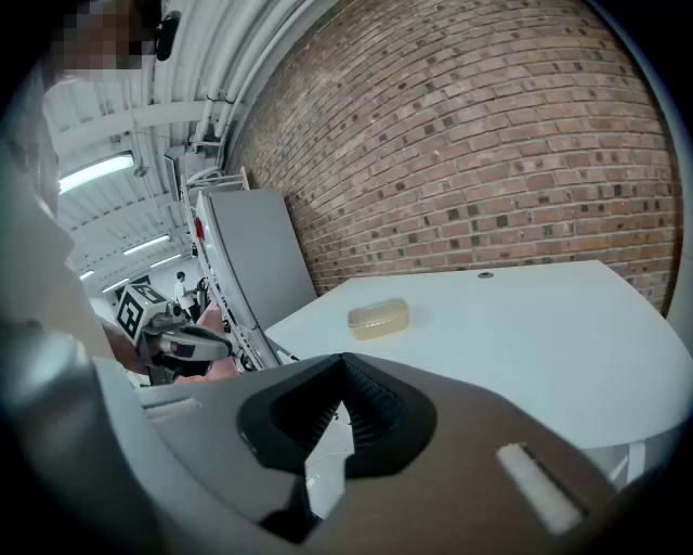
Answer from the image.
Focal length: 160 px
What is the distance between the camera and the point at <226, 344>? 20.5 centimetres, roughly.
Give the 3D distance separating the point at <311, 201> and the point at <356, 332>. Approximately 90.5 centimetres.
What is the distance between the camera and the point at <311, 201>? 99.8 centimetres or so.
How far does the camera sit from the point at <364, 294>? I'd say 70.8 centimetres.
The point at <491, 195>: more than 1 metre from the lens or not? No
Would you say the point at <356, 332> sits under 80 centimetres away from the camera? Yes
